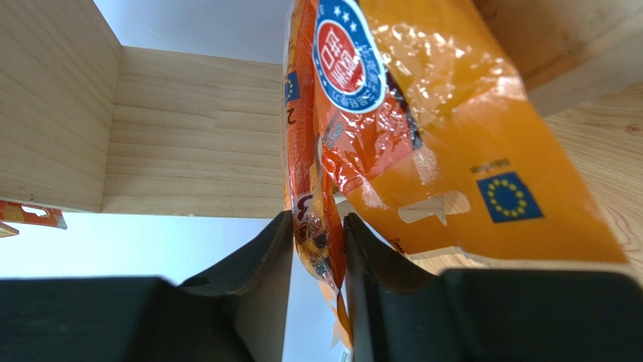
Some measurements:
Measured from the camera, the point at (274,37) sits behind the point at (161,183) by 0.092 m.
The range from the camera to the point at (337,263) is 0.128 m.
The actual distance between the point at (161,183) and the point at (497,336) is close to 0.386 m.
